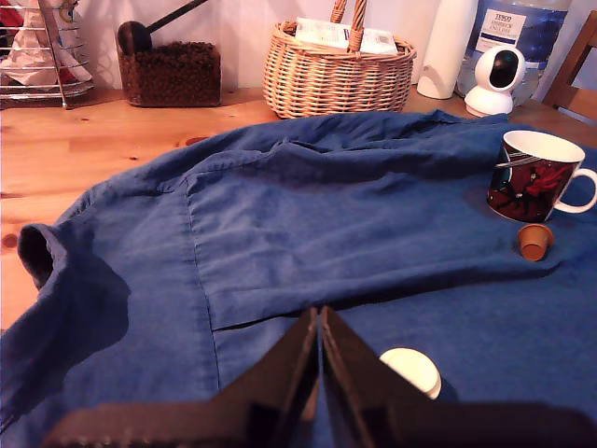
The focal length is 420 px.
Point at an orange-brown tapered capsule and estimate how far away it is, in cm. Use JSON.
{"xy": [535, 240], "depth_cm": 39.4}
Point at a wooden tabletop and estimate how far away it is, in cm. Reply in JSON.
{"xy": [112, 141], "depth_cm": 52.2}
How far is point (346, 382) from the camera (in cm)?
8.4
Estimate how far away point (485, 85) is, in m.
0.72
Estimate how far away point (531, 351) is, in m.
0.31
